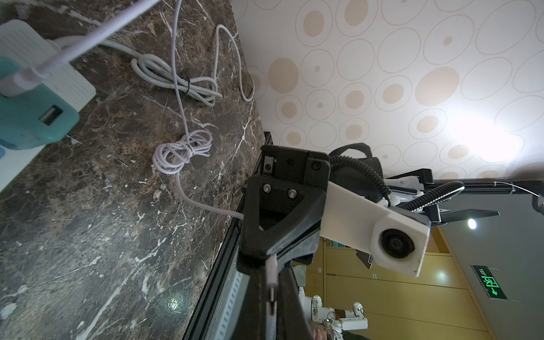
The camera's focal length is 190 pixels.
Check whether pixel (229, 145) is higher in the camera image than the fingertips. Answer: Yes.
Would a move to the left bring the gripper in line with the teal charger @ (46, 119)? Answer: yes
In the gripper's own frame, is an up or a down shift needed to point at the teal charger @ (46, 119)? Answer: The gripper should go up.
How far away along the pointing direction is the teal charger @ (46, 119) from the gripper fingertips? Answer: Still 5.1 cm.
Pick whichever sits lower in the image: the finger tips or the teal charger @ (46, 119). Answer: In the image, the finger tips appear lower than the teal charger @ (46, 119).
